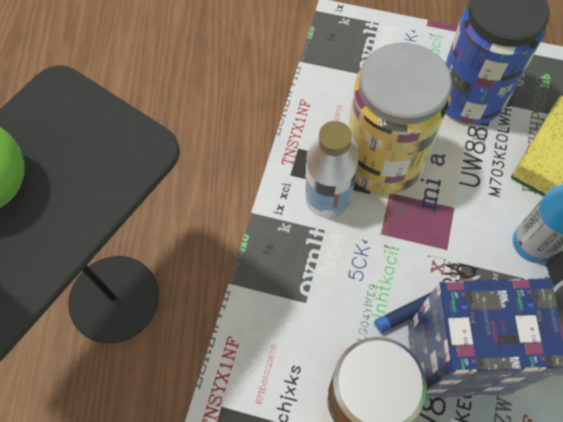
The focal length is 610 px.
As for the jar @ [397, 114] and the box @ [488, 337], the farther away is the jar.
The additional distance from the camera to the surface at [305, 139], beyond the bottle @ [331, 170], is 13.1 cm.
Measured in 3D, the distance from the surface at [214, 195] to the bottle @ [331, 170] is 16.2 cm.
